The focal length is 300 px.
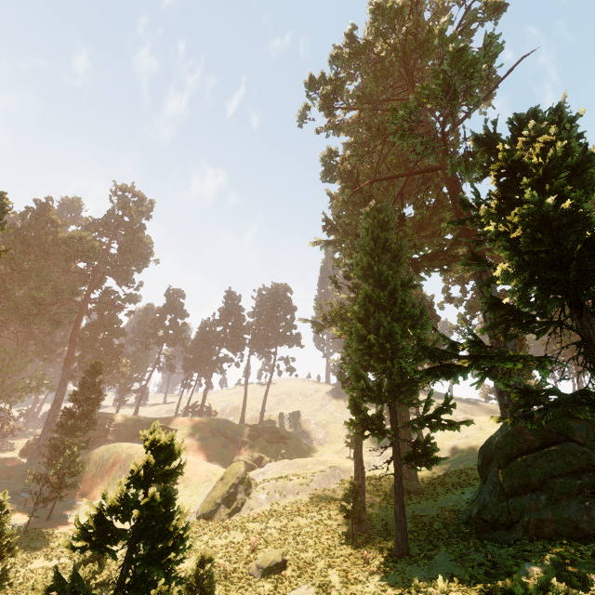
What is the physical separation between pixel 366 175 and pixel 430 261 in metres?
16.6

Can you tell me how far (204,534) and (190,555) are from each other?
376 cm

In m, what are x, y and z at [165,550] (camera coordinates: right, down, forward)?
(-3.05, 5.88, 6.90)

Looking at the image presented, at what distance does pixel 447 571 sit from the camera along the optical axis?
12.8 m

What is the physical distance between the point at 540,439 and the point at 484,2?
32.1m

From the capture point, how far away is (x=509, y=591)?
8617mm

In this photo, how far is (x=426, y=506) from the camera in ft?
77.5

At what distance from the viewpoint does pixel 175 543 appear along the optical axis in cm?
685

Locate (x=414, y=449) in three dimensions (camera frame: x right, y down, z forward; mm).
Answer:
(7764, 10115, 19797)

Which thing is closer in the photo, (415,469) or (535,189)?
(535,189)

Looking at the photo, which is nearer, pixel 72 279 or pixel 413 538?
pixel 413 538

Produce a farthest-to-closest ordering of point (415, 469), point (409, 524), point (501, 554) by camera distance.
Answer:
1. point (409, 524)
2. point (415, 469)
3. point (501, 554)

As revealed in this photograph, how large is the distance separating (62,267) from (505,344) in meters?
73.1

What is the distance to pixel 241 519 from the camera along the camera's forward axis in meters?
25.7

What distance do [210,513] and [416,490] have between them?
1926cm

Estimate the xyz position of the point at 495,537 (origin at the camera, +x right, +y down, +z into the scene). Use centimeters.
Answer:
(1023, 1245, 1541)

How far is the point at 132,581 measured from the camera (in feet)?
23.3

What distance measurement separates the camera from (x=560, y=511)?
13219mm

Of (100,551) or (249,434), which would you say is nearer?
(100,551)

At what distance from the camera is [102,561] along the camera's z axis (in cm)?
1636

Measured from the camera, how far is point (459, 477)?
2895 cm

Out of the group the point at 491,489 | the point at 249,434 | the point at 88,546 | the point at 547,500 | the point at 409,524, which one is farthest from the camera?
the point at 249,434

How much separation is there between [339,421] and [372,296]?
57899mm
